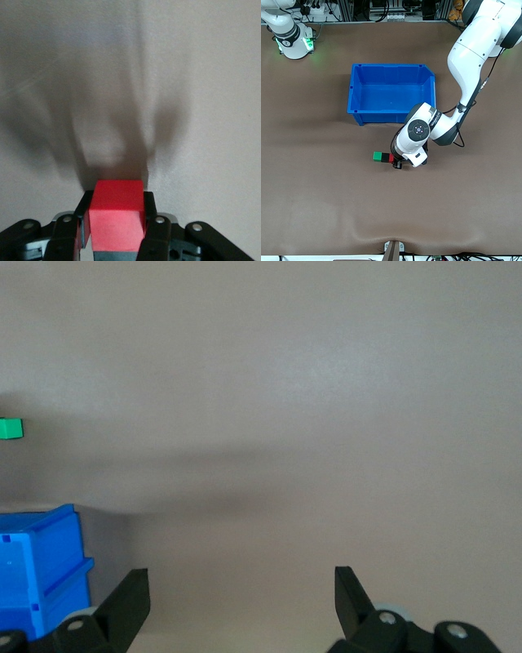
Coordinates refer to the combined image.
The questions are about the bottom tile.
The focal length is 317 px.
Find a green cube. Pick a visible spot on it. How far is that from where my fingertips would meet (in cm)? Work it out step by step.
Where the fingertips would meet: at (242, 573), depth ≈ 16.4 cm
Green cube: at (10, 428), depth ≈ 58.5 cm
Ahead = object depth - fingertip depth = 58.5 - 16.4 = 42.1 cm
Right of the fingertips ≈ -46.1 cm
Down from the fingertips ≈ -11.6 cm
Total distance = √(ahead² + right² + down²) = √(42.1² + (-46.1)² + (-11.6)²) = 63.5 cm
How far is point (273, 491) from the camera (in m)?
0.601
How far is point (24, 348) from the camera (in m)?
0.581
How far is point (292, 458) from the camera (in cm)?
58.8
